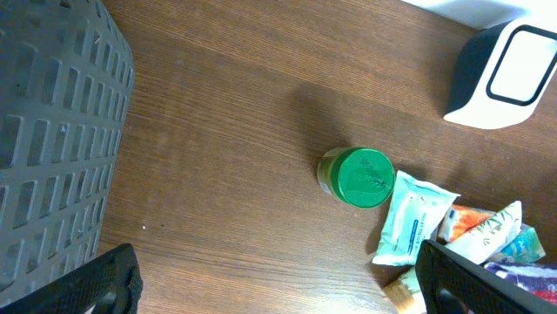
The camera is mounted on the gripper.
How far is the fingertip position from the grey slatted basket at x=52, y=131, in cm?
Estimated at 17.3 cm.

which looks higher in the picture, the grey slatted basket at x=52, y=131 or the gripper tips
In the picture, the grey slatted basket at x=52, y=131 appears higher than the gripper tips.

